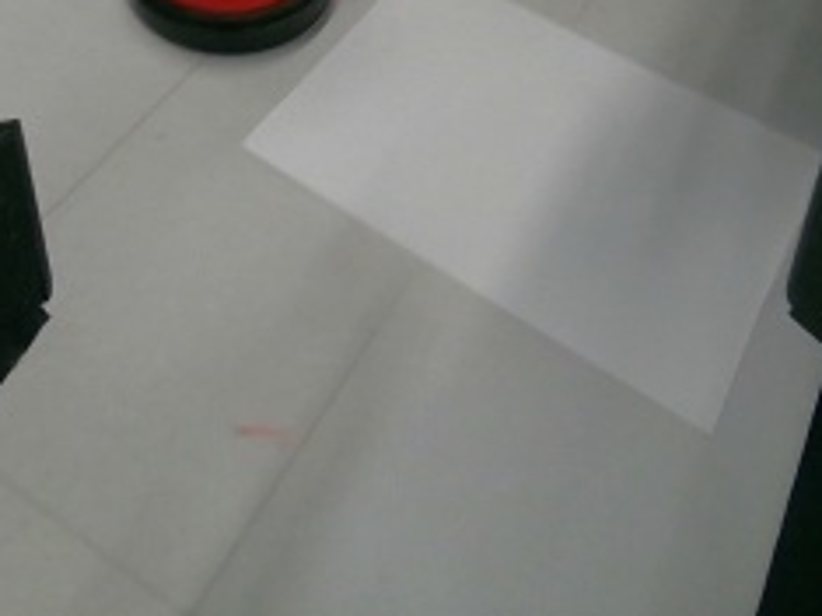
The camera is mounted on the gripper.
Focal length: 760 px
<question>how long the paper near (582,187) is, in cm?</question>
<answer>14.9</answer>
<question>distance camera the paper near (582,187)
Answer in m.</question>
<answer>0.227</answer>
